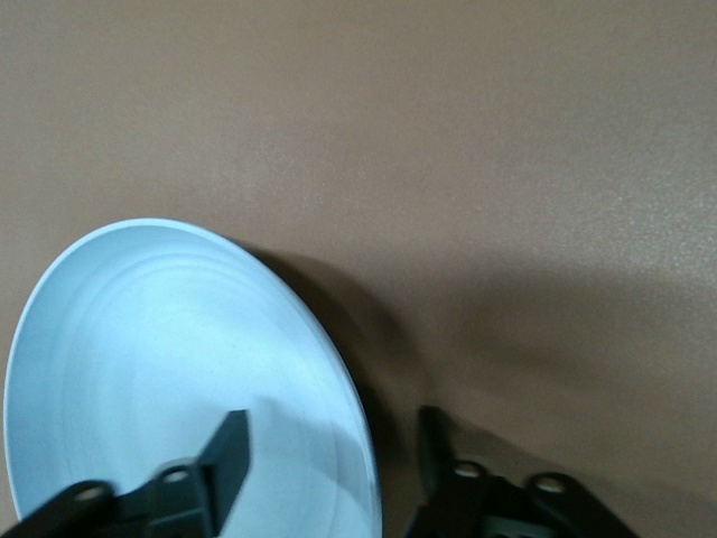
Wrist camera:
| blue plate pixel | (x=169, y=359) |
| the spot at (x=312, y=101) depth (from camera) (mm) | 176 |
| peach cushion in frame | false |
